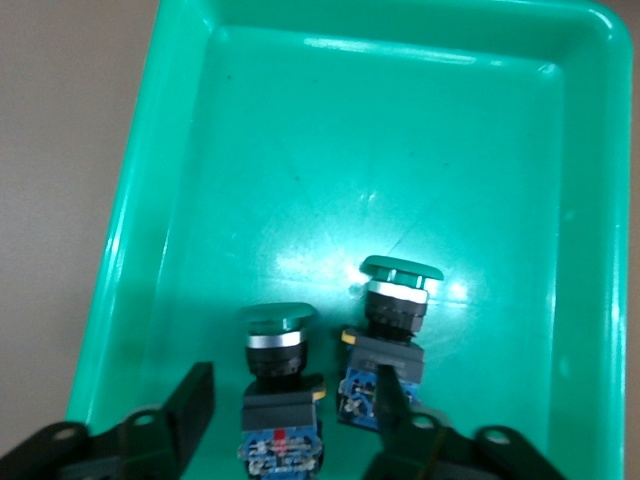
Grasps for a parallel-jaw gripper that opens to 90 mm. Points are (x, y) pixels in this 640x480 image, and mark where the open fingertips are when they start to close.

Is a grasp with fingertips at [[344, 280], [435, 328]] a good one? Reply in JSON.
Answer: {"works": true}

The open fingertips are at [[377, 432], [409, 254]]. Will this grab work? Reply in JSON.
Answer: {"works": true}

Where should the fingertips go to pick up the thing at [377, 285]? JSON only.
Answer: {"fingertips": [[334, 313], [430, 339]]}

